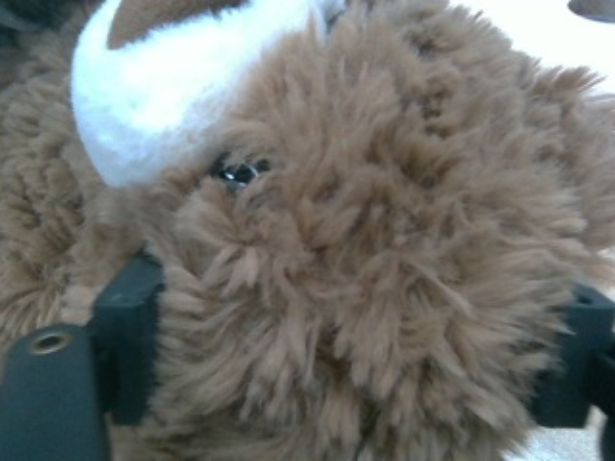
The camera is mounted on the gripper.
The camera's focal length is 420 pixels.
In this picture, how far from the camera is the spot at (x=612, y=373) in inches?
Answer: Around 2.5 inches
Estimate the distance that separates the spot at (x=612, y=373) and the spot at (x=214, y=260). (in inches)
Answer: Around 2.5 inches
Compute the depth of the spot at (x=379, y=58) in camera coordinates. (in inches)
Answer: Around 2.9 inches
Determine whether the spot at (x=316, y=425) is positioned at a distance of less than 2 inches from the camera.
Answer: No
What is the distance between the camera and the spot at (x=604, y=319) in inches?
Answer: Around 2.6 inches
Along the viewing direction, how far away is the spot at (x=214, y=260) in inches?
Answer: Around 2.6 inches
Camera distance of the spot at (x=519, y=194) in inches?
Answer: Around 2.7 inches
